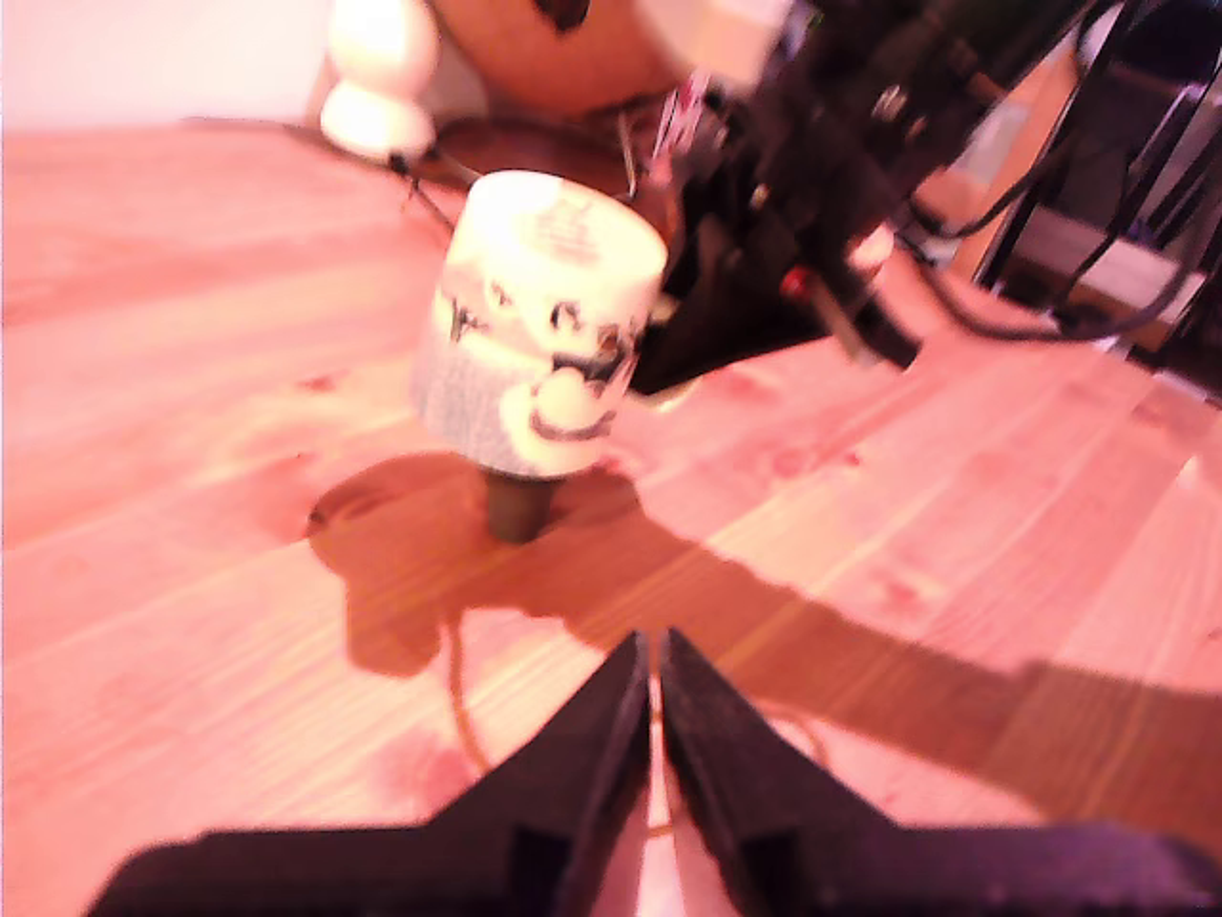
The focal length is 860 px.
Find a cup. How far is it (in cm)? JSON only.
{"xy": [548, 285], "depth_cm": 27.4}
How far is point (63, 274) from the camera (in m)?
0.44
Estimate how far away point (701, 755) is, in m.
0.09
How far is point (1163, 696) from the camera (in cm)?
38.4
